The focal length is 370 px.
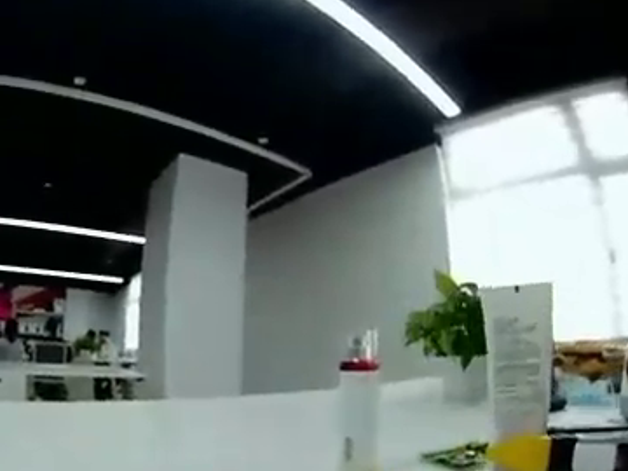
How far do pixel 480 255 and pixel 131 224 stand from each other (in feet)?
13.08

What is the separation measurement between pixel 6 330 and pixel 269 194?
11.899 feet

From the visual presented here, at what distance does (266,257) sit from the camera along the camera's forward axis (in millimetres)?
4038

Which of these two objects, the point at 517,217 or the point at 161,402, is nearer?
the point at 161,402

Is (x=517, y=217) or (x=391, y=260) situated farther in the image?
(x=391, y=260)

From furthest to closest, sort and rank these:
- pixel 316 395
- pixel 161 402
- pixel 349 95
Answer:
pixel 349 95 → pixel 316 395 → pixel 161 402

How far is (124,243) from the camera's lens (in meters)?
4.86

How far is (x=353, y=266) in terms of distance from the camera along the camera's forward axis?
3103mm

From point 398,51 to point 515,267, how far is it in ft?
5.02

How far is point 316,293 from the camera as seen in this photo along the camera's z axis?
131.29 inches

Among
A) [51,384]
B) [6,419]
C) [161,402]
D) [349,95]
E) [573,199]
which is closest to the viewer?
[6,419]

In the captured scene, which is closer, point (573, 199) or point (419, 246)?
point (573, 199)

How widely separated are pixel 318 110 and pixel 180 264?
5.395 ft

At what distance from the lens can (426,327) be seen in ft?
3.25

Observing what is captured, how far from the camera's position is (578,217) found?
195.1 cm

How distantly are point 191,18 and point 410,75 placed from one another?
4.574 ft

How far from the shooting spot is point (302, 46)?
2256 mm

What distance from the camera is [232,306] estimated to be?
9.759 ft

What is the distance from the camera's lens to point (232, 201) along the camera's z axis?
3233 millimetres

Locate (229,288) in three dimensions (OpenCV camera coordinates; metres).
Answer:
(-0.707, 0.436, 2.999)

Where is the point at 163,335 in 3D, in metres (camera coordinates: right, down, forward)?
(-1.144, 0.729, 2.541)

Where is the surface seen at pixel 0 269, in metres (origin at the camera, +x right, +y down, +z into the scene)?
(-4.659, 0.212, 4.038)

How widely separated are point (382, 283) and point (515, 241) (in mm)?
1088
